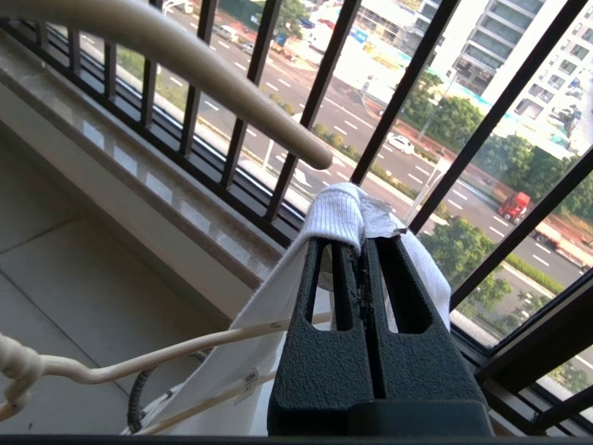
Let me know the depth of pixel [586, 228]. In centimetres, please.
Its depth is about 56.0 centimetres.
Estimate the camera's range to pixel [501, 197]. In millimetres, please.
Pixel [501, 197] sits about 593 millimetres away.
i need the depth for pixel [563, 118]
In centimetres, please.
About 50.1 centimetres.
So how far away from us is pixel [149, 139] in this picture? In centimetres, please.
The depth is 93.2 centimetres.
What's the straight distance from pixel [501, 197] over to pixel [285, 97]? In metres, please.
They're about 0.397 metres apart.
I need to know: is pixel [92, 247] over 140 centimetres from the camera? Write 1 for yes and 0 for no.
0
